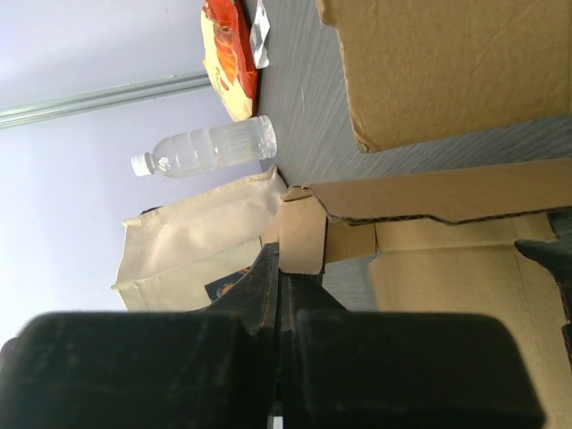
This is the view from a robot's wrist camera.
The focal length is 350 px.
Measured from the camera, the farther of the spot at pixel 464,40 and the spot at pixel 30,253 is the spot at pixel 30,253.
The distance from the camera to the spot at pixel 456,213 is 0.097 meters.
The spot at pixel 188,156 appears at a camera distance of 0.491 meters.
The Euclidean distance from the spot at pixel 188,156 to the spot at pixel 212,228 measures 0.106 meters.
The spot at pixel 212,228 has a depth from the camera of 0.489 meters.
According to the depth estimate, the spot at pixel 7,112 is 0.747 meters from the camera.
